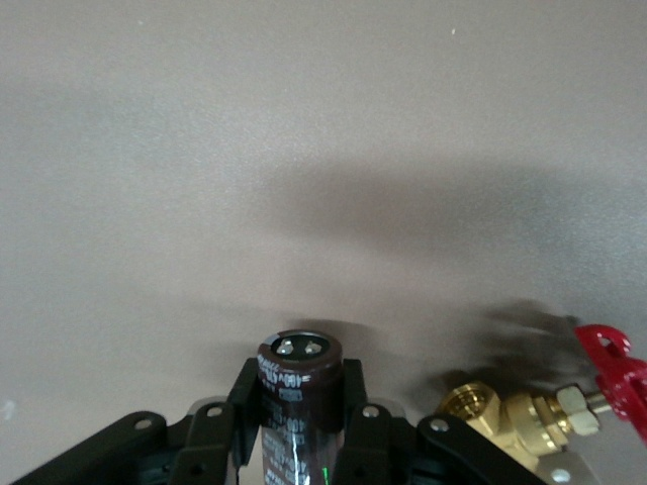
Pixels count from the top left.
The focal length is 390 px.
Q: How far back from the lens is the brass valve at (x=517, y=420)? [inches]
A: ~5.6 in
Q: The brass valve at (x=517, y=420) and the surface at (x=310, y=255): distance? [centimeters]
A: ~10.0 cm
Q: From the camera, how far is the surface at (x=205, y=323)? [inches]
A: ~6.8 in
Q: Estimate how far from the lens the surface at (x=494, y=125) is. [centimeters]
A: ~15.0 cm
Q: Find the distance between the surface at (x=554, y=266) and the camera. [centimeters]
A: ~15.5 cm
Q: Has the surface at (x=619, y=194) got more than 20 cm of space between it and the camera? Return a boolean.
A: False
